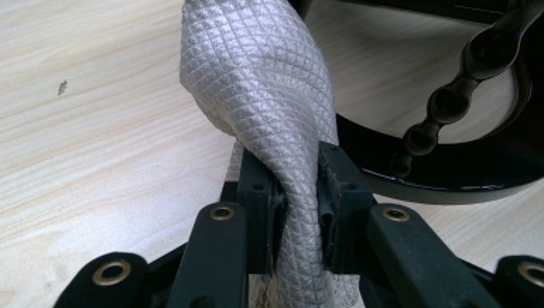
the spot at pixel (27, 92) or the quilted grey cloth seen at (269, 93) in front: The quilted grey cloth seen at (269, 93).
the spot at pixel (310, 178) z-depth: 3.4 in.
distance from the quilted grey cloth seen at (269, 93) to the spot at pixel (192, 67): 1.0 in.
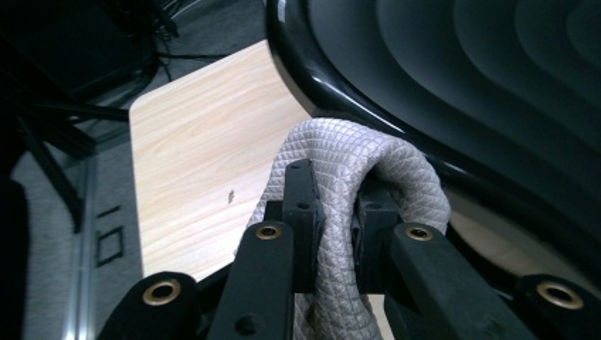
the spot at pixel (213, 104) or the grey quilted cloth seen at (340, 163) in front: The grey quilted cloth seen at (340, 163).
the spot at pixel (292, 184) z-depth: 3.6 in.
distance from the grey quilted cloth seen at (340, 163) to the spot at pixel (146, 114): 16.1 in.
